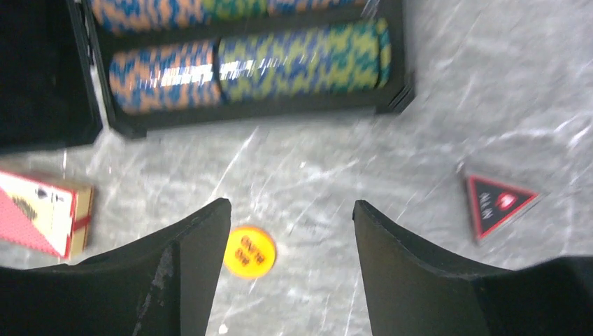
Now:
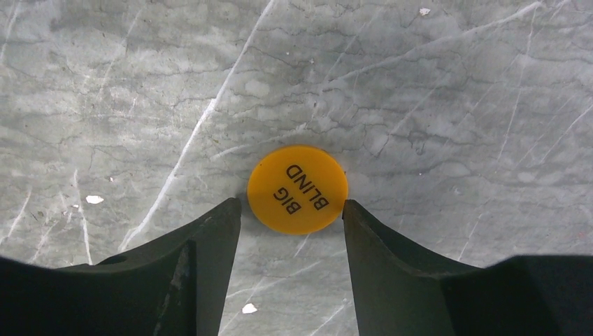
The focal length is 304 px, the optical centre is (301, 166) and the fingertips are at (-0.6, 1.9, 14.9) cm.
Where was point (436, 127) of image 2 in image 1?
[319, 219]
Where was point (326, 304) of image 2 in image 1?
[271, 330]
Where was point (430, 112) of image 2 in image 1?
[314, 211]
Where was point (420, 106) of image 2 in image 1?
[308, 208]
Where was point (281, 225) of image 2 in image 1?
[240, 272]
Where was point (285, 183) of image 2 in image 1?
[241, 247]
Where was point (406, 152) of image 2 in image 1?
[305, 233]
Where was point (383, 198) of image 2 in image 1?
[296, 258]
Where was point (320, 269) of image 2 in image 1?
[265, 304]
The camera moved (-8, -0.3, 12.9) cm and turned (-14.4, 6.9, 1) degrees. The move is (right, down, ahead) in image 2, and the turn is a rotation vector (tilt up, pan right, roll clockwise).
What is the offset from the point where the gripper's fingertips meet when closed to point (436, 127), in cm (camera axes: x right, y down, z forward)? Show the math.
Match in image 1: (319, 219)
Lens distortion: small
Without the rotation = (319, 219) rotated by (14.4, -6.9, -1) degrees = (282, 142)
Disparity in x = 282 − 436 = -154 px
Pixels from centre = 282 − 301 = -19 px
Depth = (focal length × move right − pixels from centre × move ahead) ÷ disparity = (304 × (-8) − (-19) × 12.9) ÷ (-154) = (-2432 − (-245.1)) ÷ (-154) = -2186.9 ÷ (-154) = 14.2 cm
Right of the camera = (x − centre x) × depth ÷ focal length = (436 − 301) × 14.2 ÷ 304 = 6.3 cm
Down from the camera = (y − centre y) × depth ÷ focal length = (127 − 166) × 14.2 ÷ 304 = -1.8 cm
From the fingertips = (right, down, depth) − fingertips = (6.3, -1.8, 14.2) − (-0.6, 1.9, 14.9) = (6.9, -3.7, -0.7) cm
Between the fingers? no
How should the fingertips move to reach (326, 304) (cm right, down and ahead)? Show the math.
Match in image 1: (271, 330)
Lens distortion: small
Without the rotation = (271, 330) rotated by (14.4, -6.9, -1) degrees = (240, 244)
Disparity in x = 240 − 326 = -86 px
Pixels from centre = 240 − 301 = -61 px
Depth = (focal length × move right − pixels from centre × move ahead) ÷ disparity = (304 × (-8) − (-61) × 12.9) ÷ (-86) = (-2432 − (-786.9)) ÷ (-86) = -1645.1 ÷ (-86) = 19.1 cm
Right of the camera = (x − centre x) × depth ÷ focal length = (326 − 301) × 19.1 ÷ 304 = 1.6 cm
Down from the camera = (y − centre y) × depth ÷ focal length = (304 − 166) × 19.1 ÷ 304 = 8.7 cm
From the fingertips = (right, down, depth) − fingertips = (1.6, 8.7, 19.1) − (-0.6, 1.9, 14.9) = (2.2, 6.8, 4.2) cm
Between the fingers? no
